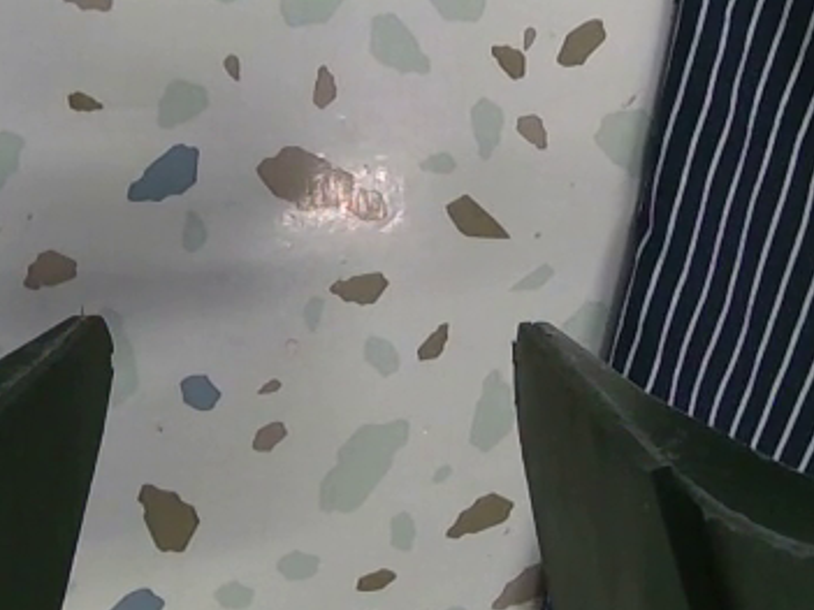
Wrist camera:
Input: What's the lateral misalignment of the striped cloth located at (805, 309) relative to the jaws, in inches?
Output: Maybe 5.0 in right.
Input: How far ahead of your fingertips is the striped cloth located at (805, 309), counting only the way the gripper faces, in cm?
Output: 5.3 cm from the fingertips.
